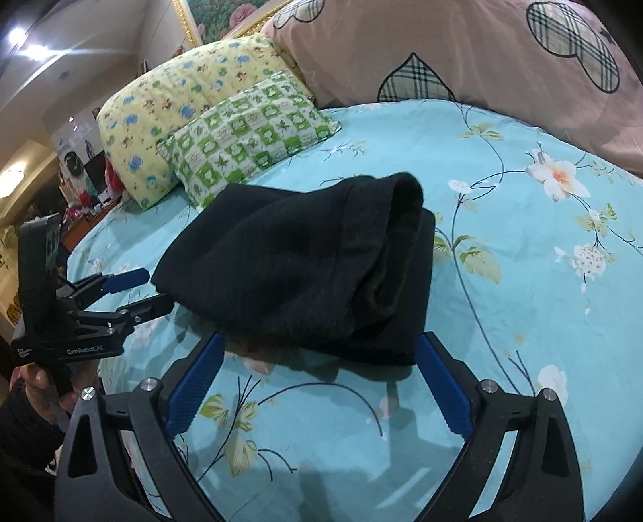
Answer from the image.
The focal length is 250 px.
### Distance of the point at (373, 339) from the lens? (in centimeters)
13.5 cm

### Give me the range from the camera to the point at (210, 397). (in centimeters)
16.7 cm

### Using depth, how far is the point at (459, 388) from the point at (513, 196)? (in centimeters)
26.5 cm

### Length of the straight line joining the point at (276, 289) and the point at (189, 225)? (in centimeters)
15.9 cm

